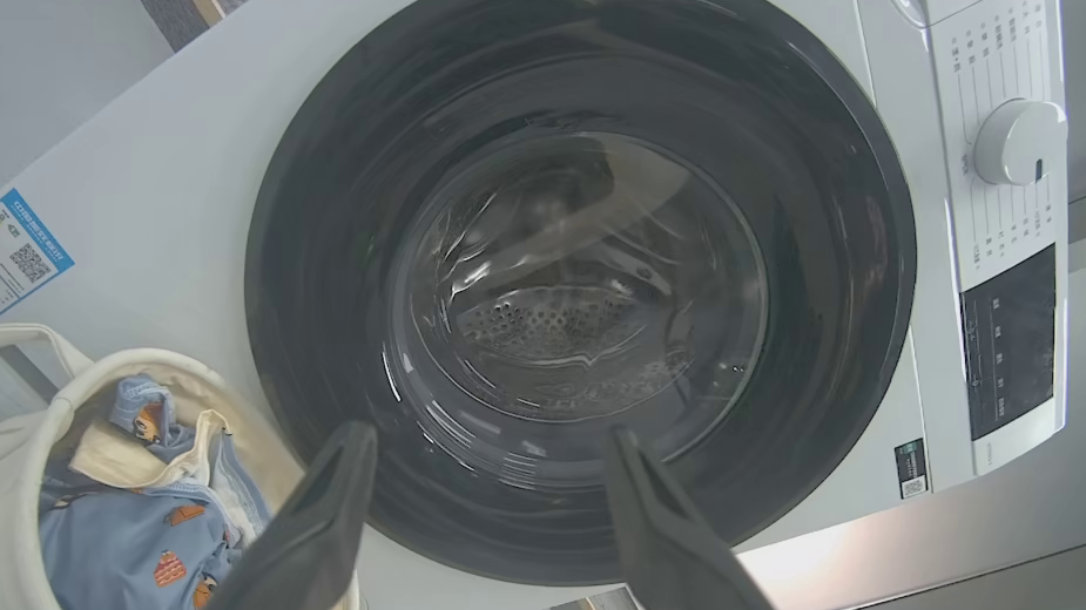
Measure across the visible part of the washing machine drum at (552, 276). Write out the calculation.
Real size ~ 46.8 cm
Endpoints: (247, 276), (912, 276)
Size in the image = 912 - 247 = 665 px
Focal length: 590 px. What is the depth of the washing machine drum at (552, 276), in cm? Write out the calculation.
Depth = focal length * real size / size in the image = 590 * 46.8 / 665 = 41.5 cm
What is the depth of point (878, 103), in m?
0.376
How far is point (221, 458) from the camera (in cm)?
48.8
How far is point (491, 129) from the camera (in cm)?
39.7
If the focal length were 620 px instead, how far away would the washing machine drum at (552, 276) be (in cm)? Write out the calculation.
Depth = focal length * real size / size in the image = 620 * 46.8 / 665 = 43.6 cm
